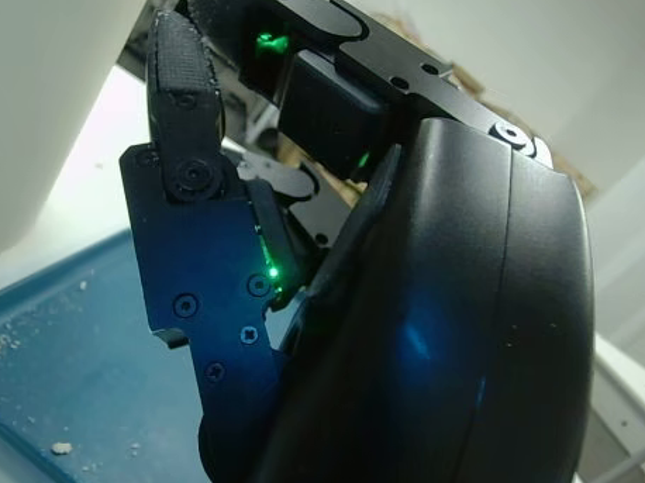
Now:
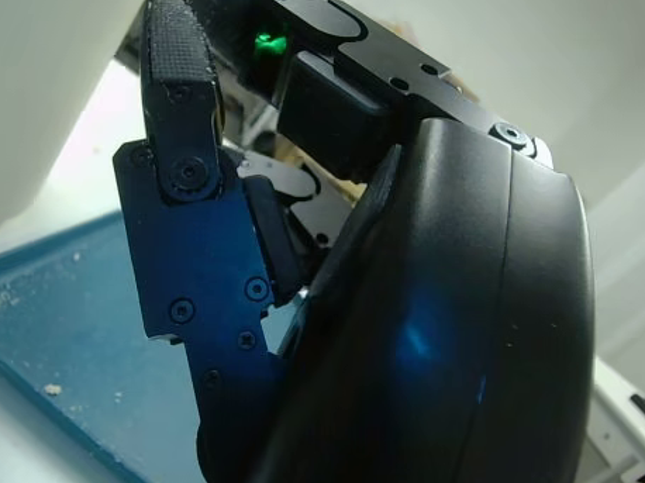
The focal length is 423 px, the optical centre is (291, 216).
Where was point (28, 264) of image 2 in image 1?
[30, 299]
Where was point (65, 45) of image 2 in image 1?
[60, 54]
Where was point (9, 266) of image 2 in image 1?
[8, 304]
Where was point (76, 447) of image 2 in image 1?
out of view
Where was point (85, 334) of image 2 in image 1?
[96, 376]
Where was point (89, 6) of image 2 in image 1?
[86, 8]
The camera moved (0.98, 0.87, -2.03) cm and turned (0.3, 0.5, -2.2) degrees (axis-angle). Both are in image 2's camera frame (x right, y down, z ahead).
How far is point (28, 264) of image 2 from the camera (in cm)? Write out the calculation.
In image 1: (30, 299)
Lens distortion: small
Corrected for the turn = (30, 299) rotated by (-0.3, -0.5, 2.2) degrees = (22, 292)
Shift in y = 292 − 264 = 28 px
Pixels from centre = 292 − 216 = 76 px
Depth = (focal length × move down − pixels from centre × move ahead) ÷ shift = (423 × 0.87 − 76 × (-2.03)) ÷ 28 = (368.01 − (-154.28)) ÷ 28 = 522.29 ÷ 28 = 18.7 cm
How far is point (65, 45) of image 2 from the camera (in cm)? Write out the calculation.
In image 1: (60, 54)
Lens distortion: small
Corrected for the turn = (60, 54) rotated by (-0.3, -0.5, 2.2) degrees = (62, 47)
Shift in x = 62 − 65 = -3 px, too small to triangulate
Depth by eye ≈ 16.0 cm
